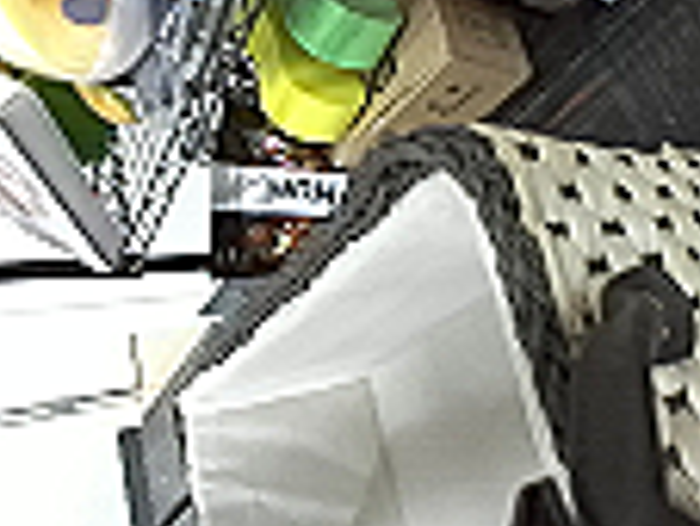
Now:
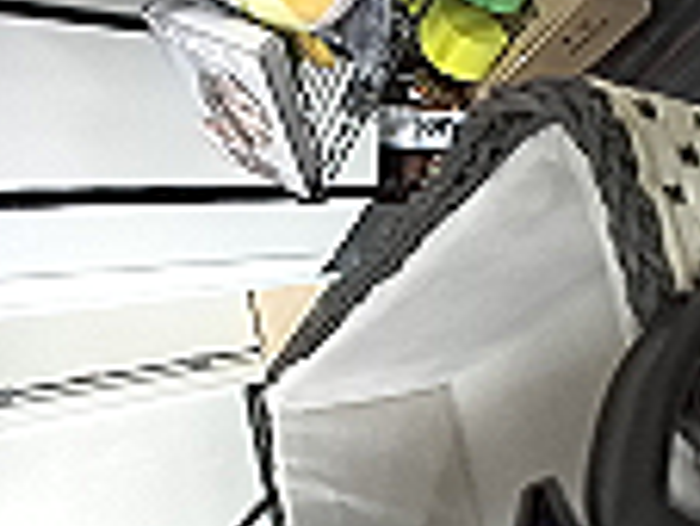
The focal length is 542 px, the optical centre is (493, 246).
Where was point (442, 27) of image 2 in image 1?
[281, 82]
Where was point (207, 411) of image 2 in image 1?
[65, 465]
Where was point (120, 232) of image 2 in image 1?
out of view
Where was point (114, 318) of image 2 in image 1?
out of view
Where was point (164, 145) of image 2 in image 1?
out of view
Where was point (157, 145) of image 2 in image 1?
out of view
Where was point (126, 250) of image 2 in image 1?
out of view
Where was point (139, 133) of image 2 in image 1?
out of view
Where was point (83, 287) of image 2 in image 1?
out of view
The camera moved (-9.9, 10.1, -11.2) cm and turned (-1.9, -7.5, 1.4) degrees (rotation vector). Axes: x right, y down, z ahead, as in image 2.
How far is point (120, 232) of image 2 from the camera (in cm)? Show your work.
Same point in image 1: out of view, so can't triangulate
Estimated depth ≈ 152.8 cm
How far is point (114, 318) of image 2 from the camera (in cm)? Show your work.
Same point in image 1: out of view, so can't triangulate
Estimated depth ≈ 284.1 cm
